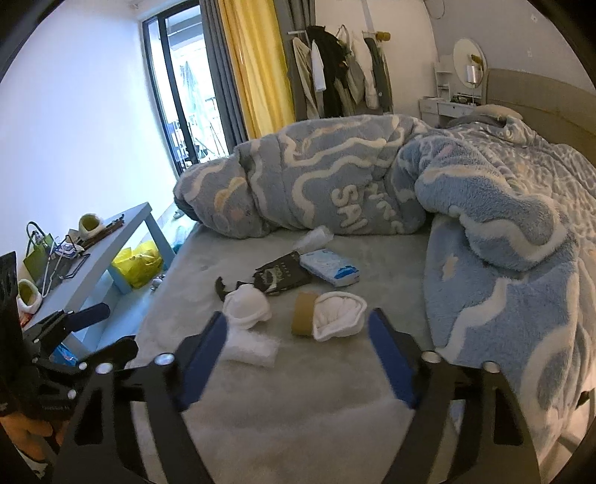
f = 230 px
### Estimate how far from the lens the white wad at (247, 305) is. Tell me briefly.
It's about 248 millimetres away.

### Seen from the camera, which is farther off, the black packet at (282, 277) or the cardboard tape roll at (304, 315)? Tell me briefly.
The black packet is farther.

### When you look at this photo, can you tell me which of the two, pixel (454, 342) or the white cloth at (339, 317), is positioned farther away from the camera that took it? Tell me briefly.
Looks like the white cloth at (339, 317).

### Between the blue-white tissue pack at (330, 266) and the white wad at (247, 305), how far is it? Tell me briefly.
Looks like 118 millimetres.

